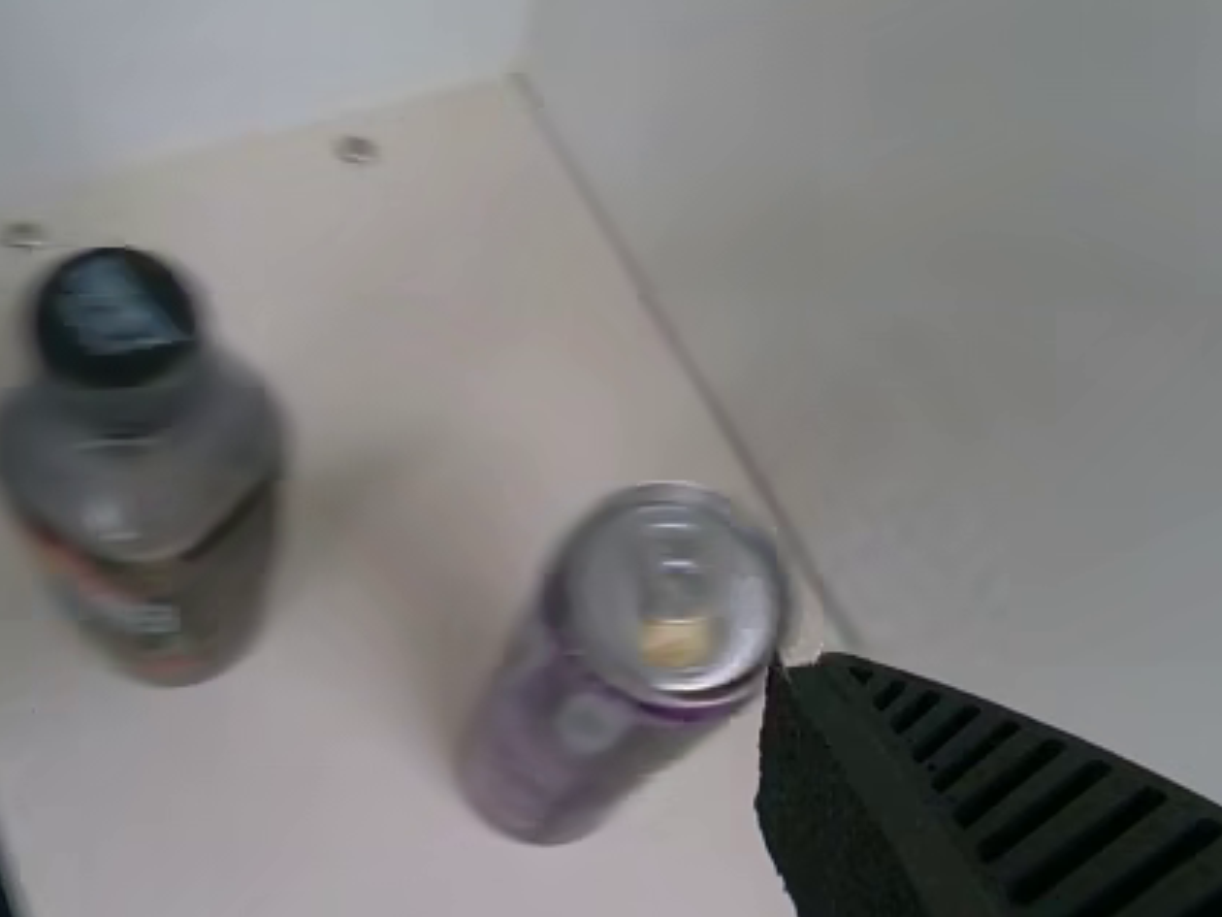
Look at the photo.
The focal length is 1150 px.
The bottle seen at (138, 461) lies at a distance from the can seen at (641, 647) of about 121mm.
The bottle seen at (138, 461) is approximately 67mm in width.
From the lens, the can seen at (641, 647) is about 243mm away.
